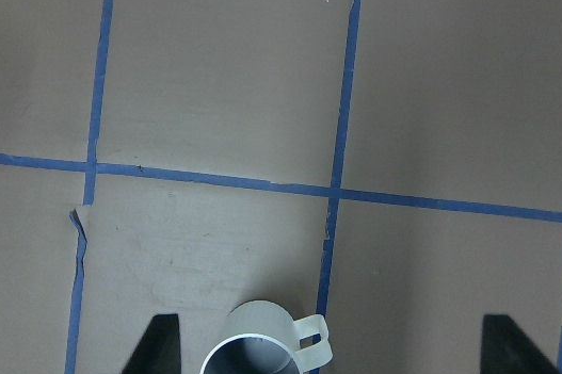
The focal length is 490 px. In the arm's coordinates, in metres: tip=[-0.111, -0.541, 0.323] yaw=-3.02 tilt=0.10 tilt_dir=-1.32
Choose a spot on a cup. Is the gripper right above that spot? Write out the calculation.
Cup: pixel (258, 364)
Spot straight below the gripper: (306, 204)
Offset right in the picture ~ -0.050 m
Offset up in the picture ~ -0.158 m
Picture right, in the arm's axes = (cos(yaw), sin(yaw)) = (cos(-3.02), sin(-3.02)) = (-0.993, -0.121)
Picture up, in the arm's axes = (-sin(yaw), cos(yaw)) = (0.121, -0.993)
Move = offset right * picture right + offset up * picture up = -0.050 * (-0.993, -0.121) + (-0.158) * (0.121, -0.993) = (0.031, 0.163) m
Target = tip + move = (-0.111, -0.541) + (0.031, 0.163) = (-0.080, -0.378) m
Length of the move = sqrt(0.031**2 + 0.163**2) = 0.166 m
Lined up (within 0.02 m)? 0.166 >= 0.02, so no
